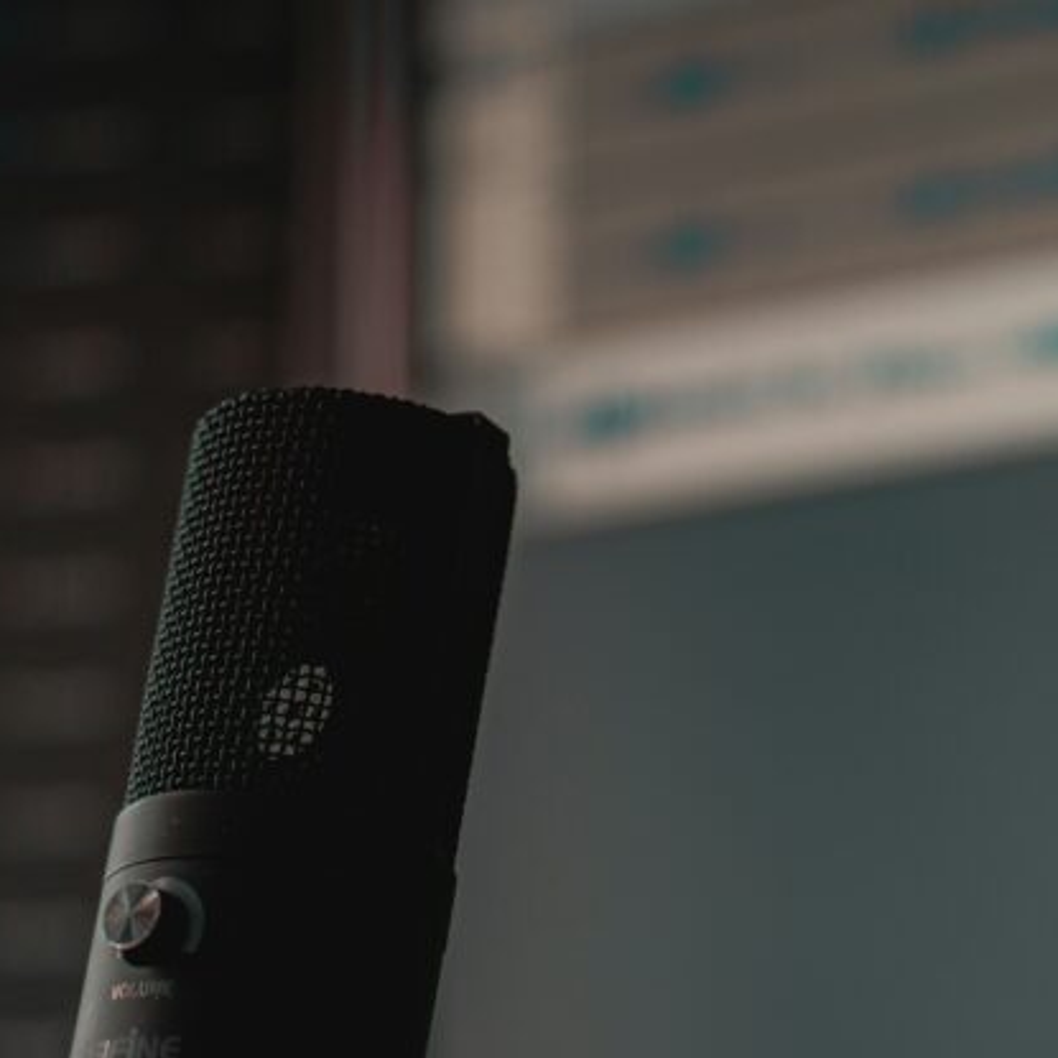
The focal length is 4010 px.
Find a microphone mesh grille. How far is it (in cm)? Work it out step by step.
Position in the image: (327, 605)
Edge pixels: (276, 791), (381, 401)
Apparent size = √((381 - 276)² + (791 - 401)²) = 404 px
Real size ≈ 6.6 cm
Distance = focal length · real size / apparent size = 4010 · 6.6 / 404 = 65.5 cm
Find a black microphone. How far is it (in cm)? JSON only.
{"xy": [286, 837], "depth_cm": 64.4}
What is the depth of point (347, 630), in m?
0.650
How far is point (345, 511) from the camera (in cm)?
65.6
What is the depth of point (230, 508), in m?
0.660
